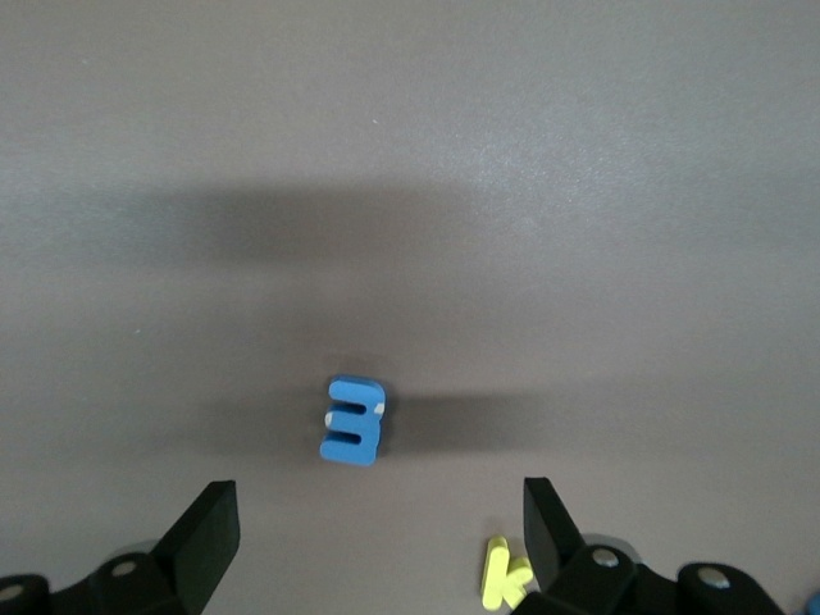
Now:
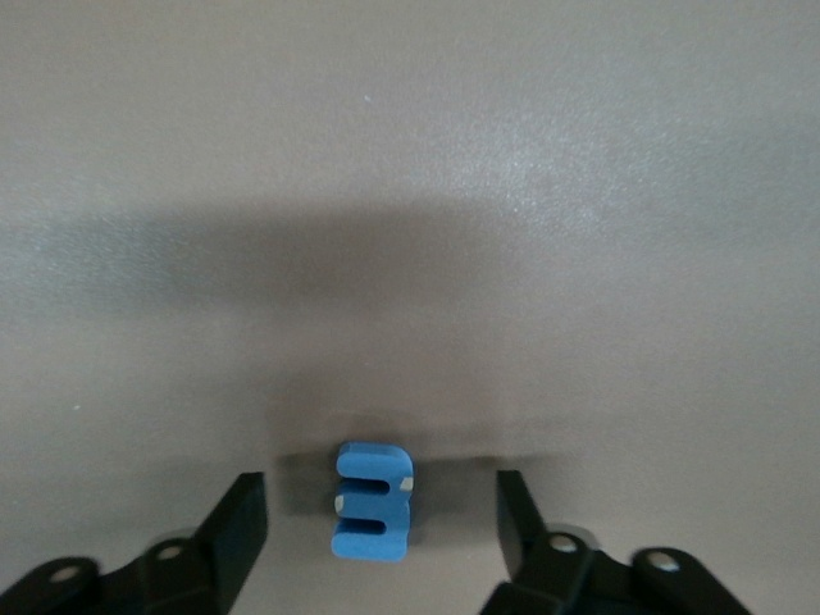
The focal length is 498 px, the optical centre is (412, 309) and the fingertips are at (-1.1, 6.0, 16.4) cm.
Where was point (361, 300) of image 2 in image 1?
[360, 268]
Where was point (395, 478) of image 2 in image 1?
[371, 403]
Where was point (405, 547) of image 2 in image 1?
[374, 455]
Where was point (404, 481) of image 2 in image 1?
[377, 406]
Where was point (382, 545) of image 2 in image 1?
[357, 452]
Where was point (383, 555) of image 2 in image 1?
[358, 460]
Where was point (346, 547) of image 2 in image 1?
[330, 452]
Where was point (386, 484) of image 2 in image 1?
[364, 407]
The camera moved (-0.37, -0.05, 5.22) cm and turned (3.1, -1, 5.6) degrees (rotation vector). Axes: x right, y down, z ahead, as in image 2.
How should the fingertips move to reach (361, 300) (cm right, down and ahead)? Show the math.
In image 1: (360, 268)
Lens distortion: small
With the camera's turn undone = (360, 268) rotated by (-3.1, 1, -5.6) degrees = (366, 300)
Parallax in x = 366 - 361 = 5 px, too small to triangulate
Depth ≈ 14.8 cm
Right of the camera = (x - centre x) × depth / focal length = (361 - 412) × 14.8 / 498 = -1.5 cm
Down from the camera = (y - centre y) × depth / focal length = (300 - 309) × 14.8 / 498 = -0.3 cm
From the fingertips = (right, down, depth) - fingertips = (-1.5, -0.3, 14.8) - (-1.1, 6.0, 16.4) = (-0.4, -6.3, -1.6) cm
Would closing now pinch that exact spot? no
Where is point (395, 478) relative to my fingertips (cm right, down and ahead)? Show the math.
In image 1: (371, 403)
Lens distortion: small
With the camera's turn undone = (371, 403) rotated by (-3.1, 1, -5.6) degrees = (390, 434)
Parallax in y = 434 - 478 = -44 px
Pixels from centre = 434 - 309 = 125 px
Depth = (focal length × move down - pixels from centre × move ahead) / parallax = (498 × (-0.05) - 125 × 5.22) / (-44) = (-24.9 - 652.5) / (-44) = -677.4 / (-44) = 15.4 cm
Right of the camera = (x - centre x) × depth / focal length = (395 - 412) × 15.4 / 498 = -0.5 cm
Down from the camera = (y - centre y) × depth / focal length = (478 - 309) × 15.4 / 498 = 5.2 cm
From the fingertips = (right, down, depth) - fingertips = (-0.5, 5.2, 15.4) - (-1.1, 6.0, 16.4) = (0.6, -0.8, -1.0) cm
Would closing now pinch that exact spot? yes
